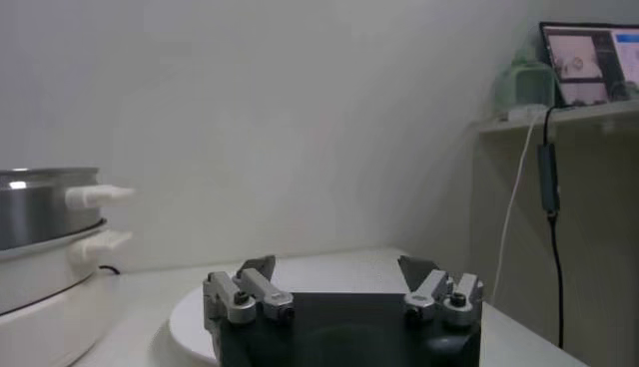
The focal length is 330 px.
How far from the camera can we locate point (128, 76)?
660 millimetres

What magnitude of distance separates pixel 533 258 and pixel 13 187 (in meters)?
1.080

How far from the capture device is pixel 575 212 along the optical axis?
3.019 ft

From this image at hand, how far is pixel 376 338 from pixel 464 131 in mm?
806

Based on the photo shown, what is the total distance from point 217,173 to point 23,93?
1.280ft

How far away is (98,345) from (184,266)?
30.3 centimetres

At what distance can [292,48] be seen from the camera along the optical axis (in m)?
0.723

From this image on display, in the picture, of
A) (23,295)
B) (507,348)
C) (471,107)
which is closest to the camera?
(23,295)

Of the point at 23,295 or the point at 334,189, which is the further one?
the point at 334,189

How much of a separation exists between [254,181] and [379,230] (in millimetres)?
325

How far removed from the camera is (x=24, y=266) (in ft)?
1.016

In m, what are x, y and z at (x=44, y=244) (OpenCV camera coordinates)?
(-0.276, 0.059, 0.321)

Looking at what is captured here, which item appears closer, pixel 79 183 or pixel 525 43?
pixel 79 183

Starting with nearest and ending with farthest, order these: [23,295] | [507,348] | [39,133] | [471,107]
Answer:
[23,295]
[507,348]
[39,133]
[471,107]

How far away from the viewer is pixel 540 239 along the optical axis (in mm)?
904

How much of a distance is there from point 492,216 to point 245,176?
2.130 feet

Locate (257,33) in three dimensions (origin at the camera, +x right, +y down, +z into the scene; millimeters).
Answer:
(-143, -328, 704)

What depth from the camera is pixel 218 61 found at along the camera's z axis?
692 millimetres

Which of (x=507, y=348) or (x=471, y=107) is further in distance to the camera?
(x=471, y=107)

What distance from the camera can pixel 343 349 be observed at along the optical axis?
0.122 metres

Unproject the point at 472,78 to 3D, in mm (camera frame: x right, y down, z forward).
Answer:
(380, -271, 826)

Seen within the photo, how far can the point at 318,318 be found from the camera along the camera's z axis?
143 millimetres

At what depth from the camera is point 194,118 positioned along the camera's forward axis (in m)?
0.690
